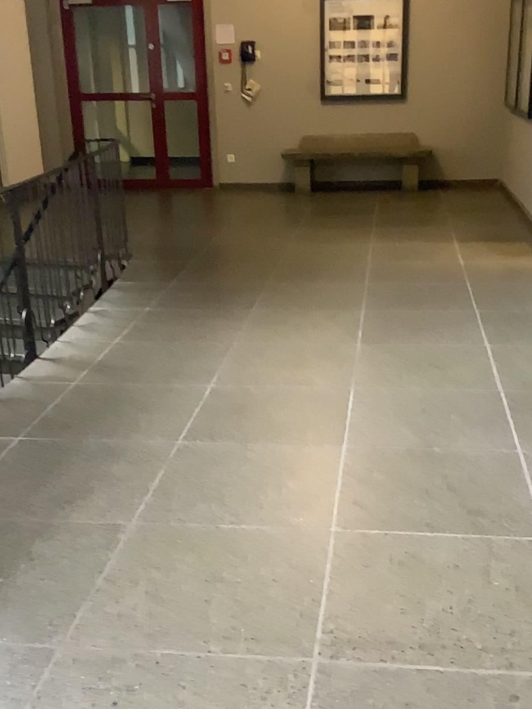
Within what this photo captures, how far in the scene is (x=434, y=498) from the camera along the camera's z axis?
3150mm

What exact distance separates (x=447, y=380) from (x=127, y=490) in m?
1.71

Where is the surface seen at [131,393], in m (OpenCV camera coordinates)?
(-0.63, 0.18, 4.20)

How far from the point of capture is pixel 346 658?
233cm

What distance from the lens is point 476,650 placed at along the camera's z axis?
2335 mm

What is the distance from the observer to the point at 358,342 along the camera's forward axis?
4.78 metres

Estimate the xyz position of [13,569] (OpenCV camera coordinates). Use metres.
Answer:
(-0.79, 0.67, 2.79)

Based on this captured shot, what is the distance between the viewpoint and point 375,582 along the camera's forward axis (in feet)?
8.74

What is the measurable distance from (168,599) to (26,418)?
1.60 m

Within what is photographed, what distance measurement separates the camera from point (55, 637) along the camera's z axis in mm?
2458

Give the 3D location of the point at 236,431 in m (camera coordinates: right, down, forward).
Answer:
(-0.12, 0.32, 3.76)

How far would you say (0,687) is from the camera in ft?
7.42

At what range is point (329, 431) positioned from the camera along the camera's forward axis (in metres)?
3.73

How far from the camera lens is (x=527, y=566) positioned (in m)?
2.71
